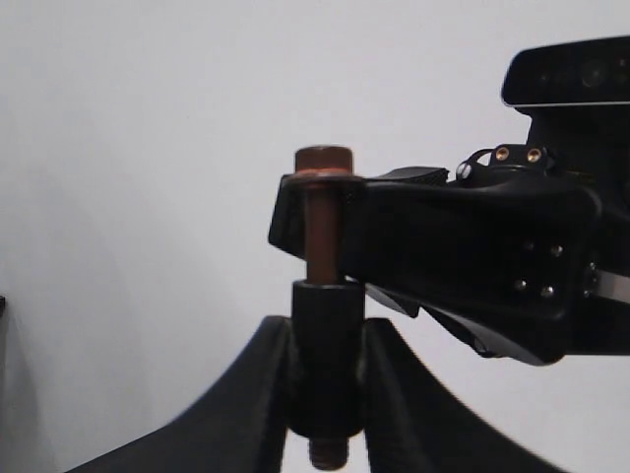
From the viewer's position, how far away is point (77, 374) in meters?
1.08

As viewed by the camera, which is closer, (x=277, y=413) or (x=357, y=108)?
(x=277, y=413)

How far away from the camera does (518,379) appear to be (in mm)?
647

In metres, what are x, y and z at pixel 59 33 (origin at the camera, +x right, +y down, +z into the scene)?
(-0.515, -0.364, 0.986)

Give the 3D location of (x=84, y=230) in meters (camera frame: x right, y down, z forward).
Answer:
(-0.484, 0.031, 1.022)

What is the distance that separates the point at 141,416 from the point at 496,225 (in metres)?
1.05

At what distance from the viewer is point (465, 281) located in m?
0.13

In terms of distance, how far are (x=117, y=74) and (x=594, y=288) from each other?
95.0 cm

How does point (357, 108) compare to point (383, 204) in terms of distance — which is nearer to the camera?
point (383, 204)

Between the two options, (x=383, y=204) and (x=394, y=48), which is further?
(x=394, y=48)

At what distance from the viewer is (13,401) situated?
1.20 meters

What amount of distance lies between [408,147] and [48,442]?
109.4 cm

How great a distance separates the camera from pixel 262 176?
79.7 centimetres

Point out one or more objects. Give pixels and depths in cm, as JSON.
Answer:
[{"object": "copper-brown metal bolt", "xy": [323, 211], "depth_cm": 11.5}, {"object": "black cylindrical sleeve", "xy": [328, 363], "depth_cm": 10.8}]

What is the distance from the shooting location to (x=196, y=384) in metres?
0.93

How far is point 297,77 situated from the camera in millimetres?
738

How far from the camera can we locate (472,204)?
5.03 inches

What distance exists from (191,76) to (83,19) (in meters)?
0.29
